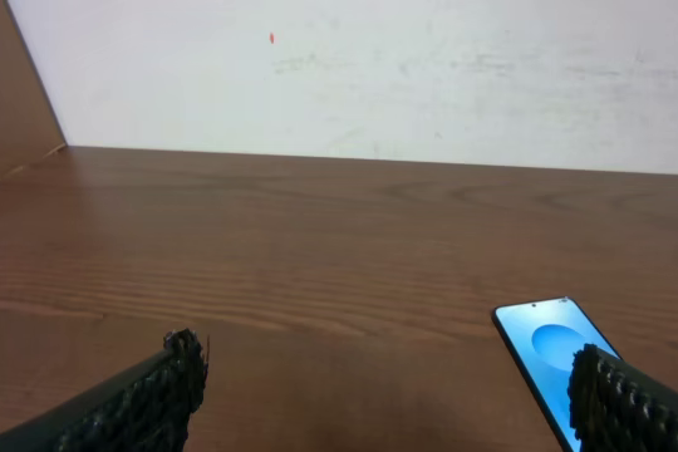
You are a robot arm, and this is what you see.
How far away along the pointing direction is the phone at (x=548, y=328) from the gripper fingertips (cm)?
~18.4cm
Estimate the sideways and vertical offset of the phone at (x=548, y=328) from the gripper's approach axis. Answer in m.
right 0.128m / down 0.143m
